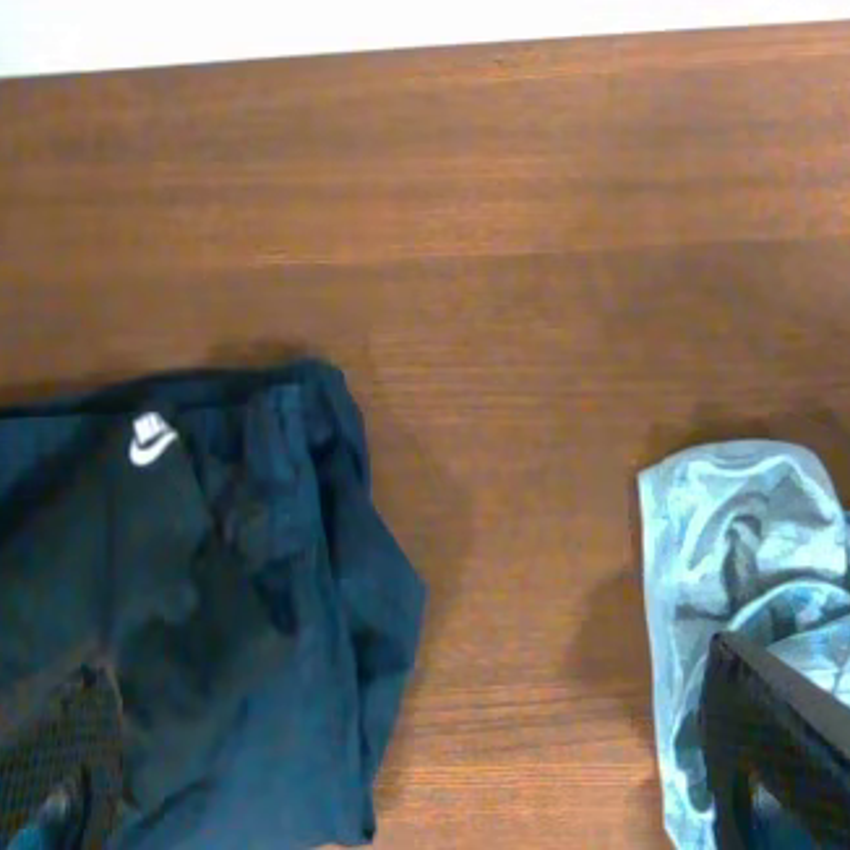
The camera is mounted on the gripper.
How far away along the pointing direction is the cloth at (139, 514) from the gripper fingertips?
The gripper's remaining advance to be level with the cloth at (139, 514) is 0.271m.

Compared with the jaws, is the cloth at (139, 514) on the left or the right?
Compared with the jaws, the cloth at (139, 514) is off to the left.

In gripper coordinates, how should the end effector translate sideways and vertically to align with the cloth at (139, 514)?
To center the cloth at (139, 514) on the tool axis, the gripper moves 0.136m left and 0.168m down.

